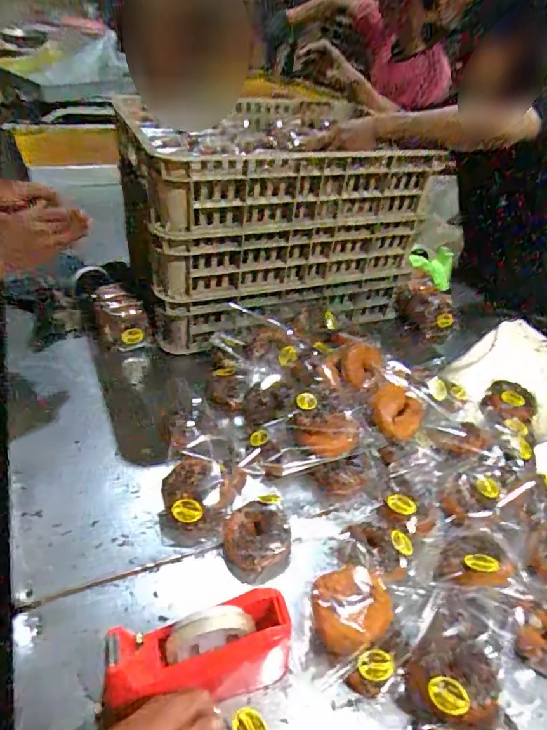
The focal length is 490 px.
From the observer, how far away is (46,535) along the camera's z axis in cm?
70.6

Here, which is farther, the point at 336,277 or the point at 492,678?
the point at 336,277

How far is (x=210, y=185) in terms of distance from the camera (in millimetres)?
862

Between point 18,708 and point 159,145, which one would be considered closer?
point 18,708

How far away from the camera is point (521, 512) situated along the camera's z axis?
78.5 centimetres

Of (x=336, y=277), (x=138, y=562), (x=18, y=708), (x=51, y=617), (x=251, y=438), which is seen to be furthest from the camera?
(x=336, y=277)

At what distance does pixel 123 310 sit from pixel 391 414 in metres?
0.59

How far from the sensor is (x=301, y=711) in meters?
0.56

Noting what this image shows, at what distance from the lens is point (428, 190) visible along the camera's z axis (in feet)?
3.41

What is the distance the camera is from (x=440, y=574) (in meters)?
0.67

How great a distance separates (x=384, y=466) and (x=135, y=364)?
0.55m

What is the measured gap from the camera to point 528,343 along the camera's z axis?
1.26 m

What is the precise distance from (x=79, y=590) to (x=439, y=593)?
473 mm

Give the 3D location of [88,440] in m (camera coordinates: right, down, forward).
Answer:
(-0.327, 0.133, 0.872)

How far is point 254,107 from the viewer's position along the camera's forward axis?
3.557 feet

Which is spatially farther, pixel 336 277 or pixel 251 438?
pixel 336 277

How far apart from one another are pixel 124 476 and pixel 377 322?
2.360ft

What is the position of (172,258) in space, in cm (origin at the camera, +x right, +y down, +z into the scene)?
(-19.4, -20.5, 95.2)

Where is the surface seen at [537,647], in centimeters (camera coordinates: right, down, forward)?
(33.5, 35.8, 62.6)

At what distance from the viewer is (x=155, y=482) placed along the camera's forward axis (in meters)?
0.77

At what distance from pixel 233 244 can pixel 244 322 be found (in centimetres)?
17.2

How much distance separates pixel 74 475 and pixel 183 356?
1.125 feet

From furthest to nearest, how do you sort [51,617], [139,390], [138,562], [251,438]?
[139,390] → [251,438] → [138,562] → [51,617]
